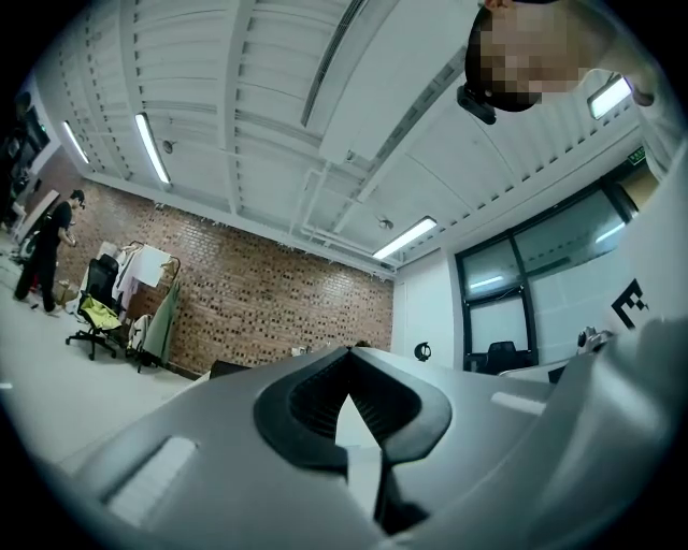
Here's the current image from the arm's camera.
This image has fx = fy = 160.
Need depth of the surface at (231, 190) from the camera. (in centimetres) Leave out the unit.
195.6
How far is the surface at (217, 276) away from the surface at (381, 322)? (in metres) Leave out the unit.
2.894
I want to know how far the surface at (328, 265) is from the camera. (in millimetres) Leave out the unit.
2896
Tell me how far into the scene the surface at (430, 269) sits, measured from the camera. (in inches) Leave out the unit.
102.0
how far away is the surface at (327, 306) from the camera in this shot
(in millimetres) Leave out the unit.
2642
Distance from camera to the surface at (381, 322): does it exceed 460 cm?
No
